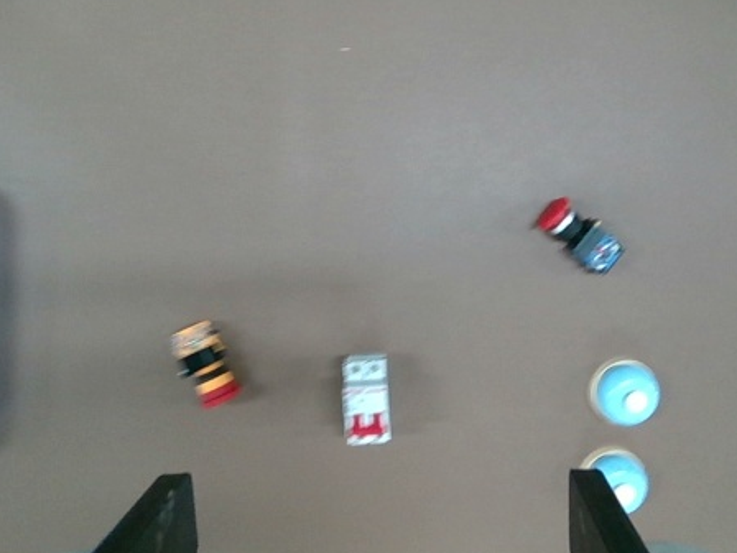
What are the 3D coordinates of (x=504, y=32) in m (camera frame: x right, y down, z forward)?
(0.129, -0.232, 0.585)

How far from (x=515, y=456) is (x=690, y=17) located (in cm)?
46.3

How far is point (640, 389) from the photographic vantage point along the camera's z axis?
1.912ft

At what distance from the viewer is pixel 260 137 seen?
1.984ft

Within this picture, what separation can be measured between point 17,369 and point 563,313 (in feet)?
1.733

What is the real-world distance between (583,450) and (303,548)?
297 millimetres

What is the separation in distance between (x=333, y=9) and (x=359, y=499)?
0.475m

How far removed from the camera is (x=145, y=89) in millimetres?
603

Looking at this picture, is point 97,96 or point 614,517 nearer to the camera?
point 614,517

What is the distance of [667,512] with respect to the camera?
636 mm

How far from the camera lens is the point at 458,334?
0.622 m

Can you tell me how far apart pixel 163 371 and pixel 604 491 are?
0.560m

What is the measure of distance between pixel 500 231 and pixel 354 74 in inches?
8.01

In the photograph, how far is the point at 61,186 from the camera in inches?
24.21

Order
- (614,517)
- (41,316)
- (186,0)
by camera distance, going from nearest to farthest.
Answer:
(614,517) → (186,0) → (41,316)

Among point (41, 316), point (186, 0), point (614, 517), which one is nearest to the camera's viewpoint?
point (614, 517)

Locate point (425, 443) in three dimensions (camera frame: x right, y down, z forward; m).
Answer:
(0.057, 0.165, 0.635)

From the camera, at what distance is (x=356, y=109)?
599 mm

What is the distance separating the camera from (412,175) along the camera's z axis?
60.5cm

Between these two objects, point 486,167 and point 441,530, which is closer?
point 486,167

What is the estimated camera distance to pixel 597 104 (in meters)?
0.590

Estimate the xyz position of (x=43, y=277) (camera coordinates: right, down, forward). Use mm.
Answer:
(-305, 0, 625)
